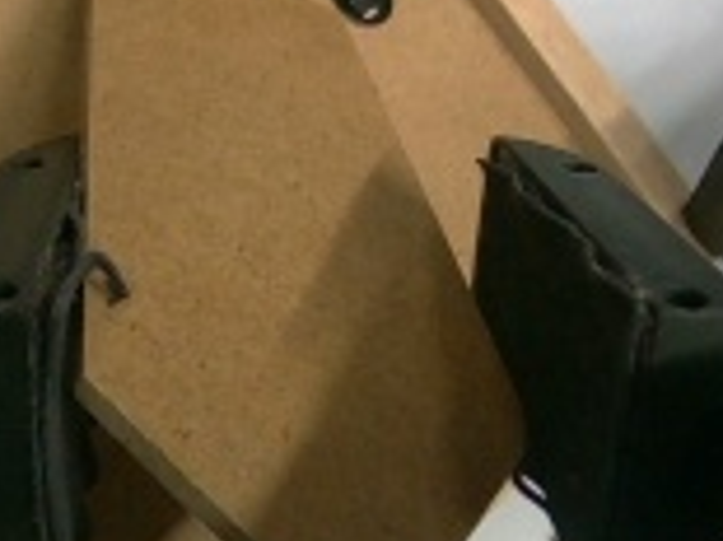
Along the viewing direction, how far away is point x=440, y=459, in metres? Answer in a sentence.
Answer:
Seen from the camera, point x=440, y=459 lies at a depth of 0.082 metres.
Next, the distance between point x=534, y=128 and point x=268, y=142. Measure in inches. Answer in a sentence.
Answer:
The actual distance between point x=534, y=128 and point x=268, y=142 is close to 2.5 inches.
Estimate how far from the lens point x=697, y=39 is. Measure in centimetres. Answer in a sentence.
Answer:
In camera coordinates, point x=697, y=39 has a depth of 21.7 centimetres.
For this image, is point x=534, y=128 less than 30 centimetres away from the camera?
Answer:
yes
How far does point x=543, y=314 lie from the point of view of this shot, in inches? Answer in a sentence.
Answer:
From the lens, point x=543, y=314 is about 3.3 inches away.
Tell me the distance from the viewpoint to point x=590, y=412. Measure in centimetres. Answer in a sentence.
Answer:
In this image, the depth of point x=590, y=412 is roughly 7.8 centimetres.
